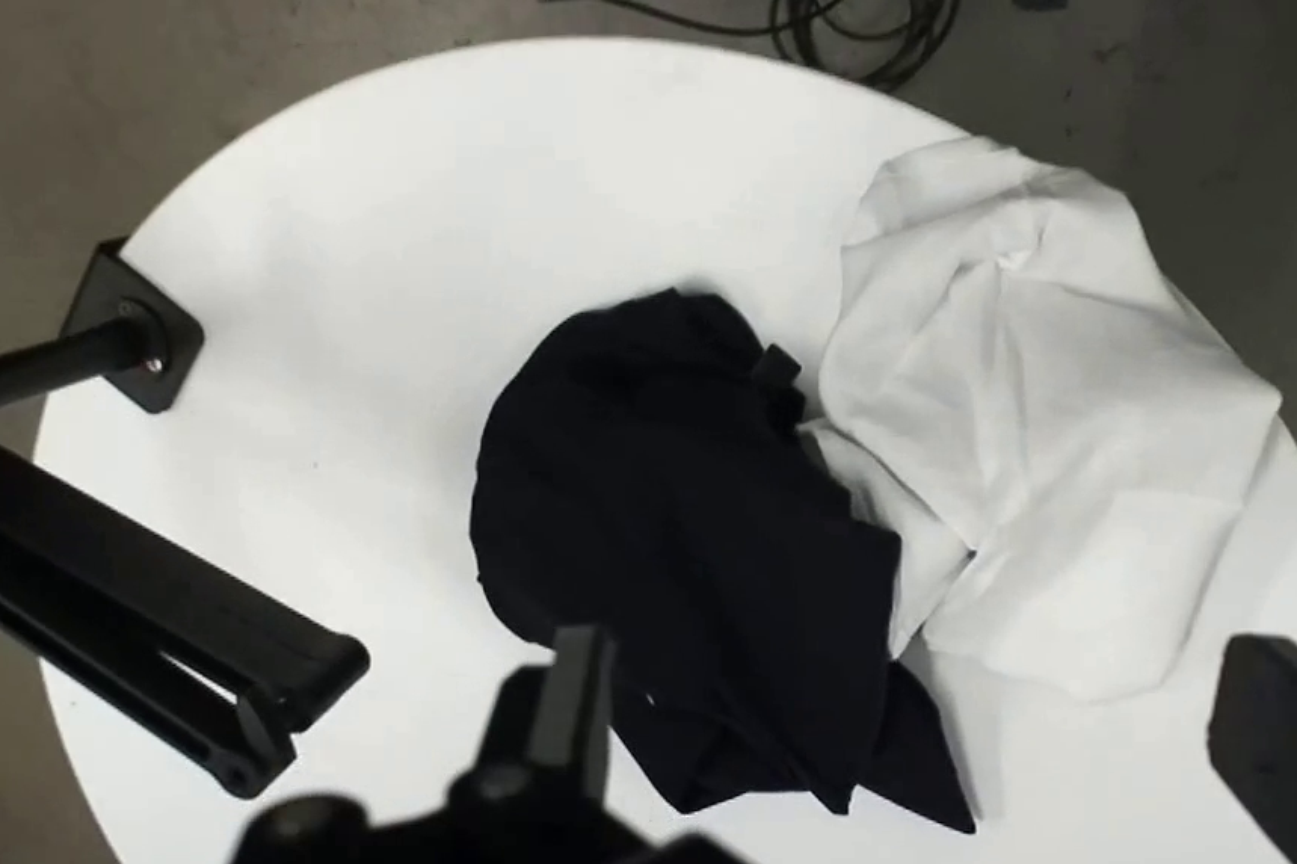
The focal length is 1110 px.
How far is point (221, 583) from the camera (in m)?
0.548
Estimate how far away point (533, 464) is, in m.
0.599
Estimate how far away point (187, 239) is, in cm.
69.6
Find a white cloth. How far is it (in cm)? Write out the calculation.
Pixel: (1050, 417)
Opposite edges: (951, 652), (1108, 189)
Span in the image = √((1108 - 951)² + (652 - 189)²) = 489 px
Actual span ≈ 24.8 cm
Distance from the camera = focal length · actual span / span in the image = 1110 · 24.8 / 489 = 56.3 cm
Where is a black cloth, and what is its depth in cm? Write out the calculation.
Pixel: (668, 530)
Opposite edges: (552, 332), (836, 812)
Span in the image = √((836 - 552)² + (812 - 332)²) = 558 px
Actual span ≈ 31.2 cm
Distance from the camera = focal length · actual span / span in the image = 1110 · 31.2 / 558 = 62.1 cm
